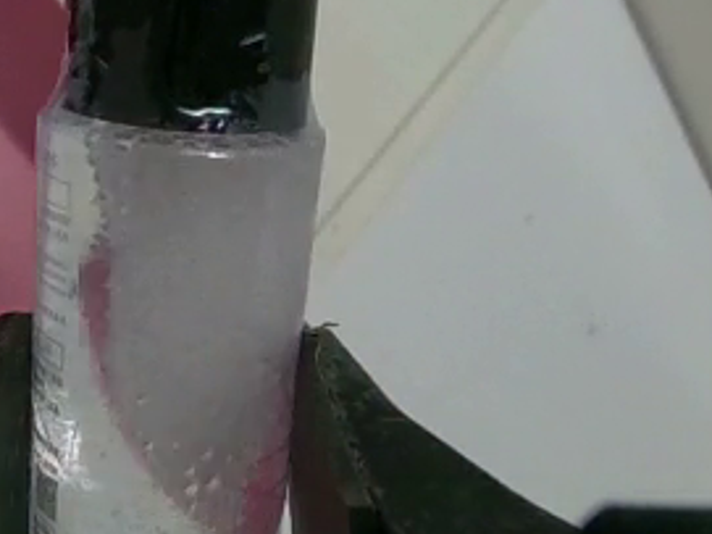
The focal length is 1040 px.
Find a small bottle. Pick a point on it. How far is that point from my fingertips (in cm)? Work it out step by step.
Where the fingertips would meet: at (162, 346), depth ~ 14.9 cm
Small bottle: at (174, 301), depth ~ 11.9 cm
Forward = object depth - fingertip depth = 11.9 - 14.9 = -3.0 cm
Right of the fingertips ~ 0.3 cm
Down from the fingertips ~ -0.9 cm
Distance = sqrt(forward**2 + right**2 + down**2) = sqrt((-3.0)**2 + 0.3**2 + (-0.9)**2) = 3.1 cm
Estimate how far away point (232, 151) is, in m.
0.12
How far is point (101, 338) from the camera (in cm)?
12.1
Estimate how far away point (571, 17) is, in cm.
56.7
